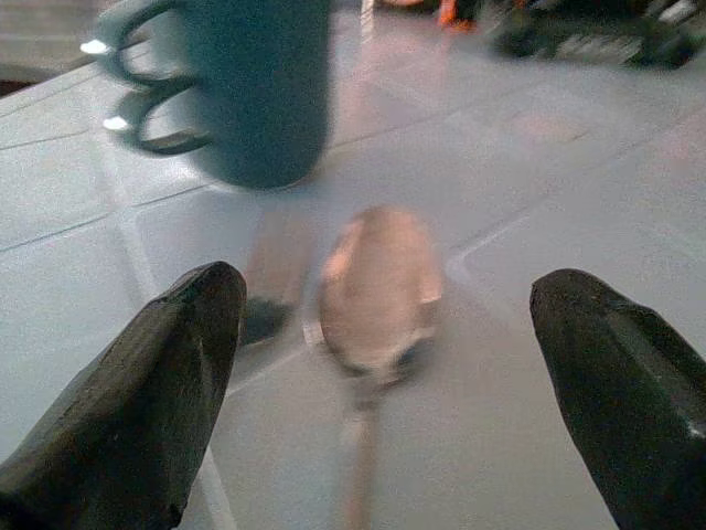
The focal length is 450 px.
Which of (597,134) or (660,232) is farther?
(597,134)

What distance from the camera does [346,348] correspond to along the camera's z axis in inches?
5.26

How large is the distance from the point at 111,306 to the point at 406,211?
12.5 cm

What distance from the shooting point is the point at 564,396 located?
3.33 inches

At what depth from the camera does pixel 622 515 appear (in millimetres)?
69

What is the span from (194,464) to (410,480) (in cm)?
5.9

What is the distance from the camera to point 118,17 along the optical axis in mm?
144

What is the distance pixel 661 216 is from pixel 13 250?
0.280 meters

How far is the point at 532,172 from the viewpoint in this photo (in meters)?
0.237

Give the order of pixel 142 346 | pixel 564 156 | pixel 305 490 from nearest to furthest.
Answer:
1. pixel 142 346
2. pixel 305 490
3. pixel 564 156

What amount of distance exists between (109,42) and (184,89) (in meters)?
0.028

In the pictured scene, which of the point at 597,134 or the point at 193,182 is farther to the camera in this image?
the point at 597,134

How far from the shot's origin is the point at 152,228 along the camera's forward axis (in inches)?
7.03

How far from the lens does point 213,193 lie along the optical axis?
0.198 m

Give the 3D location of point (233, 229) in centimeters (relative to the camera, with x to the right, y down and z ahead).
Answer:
(-4.8, -1.2, 18.0)

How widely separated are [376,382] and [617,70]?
1.310 ft

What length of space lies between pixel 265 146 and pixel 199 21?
0.052 m

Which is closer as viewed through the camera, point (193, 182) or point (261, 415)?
point (261, 415)

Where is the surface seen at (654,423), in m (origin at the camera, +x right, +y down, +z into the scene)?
(0.043, 0.023, 0.062)

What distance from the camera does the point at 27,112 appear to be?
0.276 m

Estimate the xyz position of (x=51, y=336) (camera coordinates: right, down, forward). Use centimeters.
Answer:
(-9.3, 2.4, 13.5)

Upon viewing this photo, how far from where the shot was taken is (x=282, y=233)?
185 millimetres

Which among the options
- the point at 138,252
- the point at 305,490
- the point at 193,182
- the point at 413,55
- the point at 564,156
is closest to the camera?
the point at 305,490
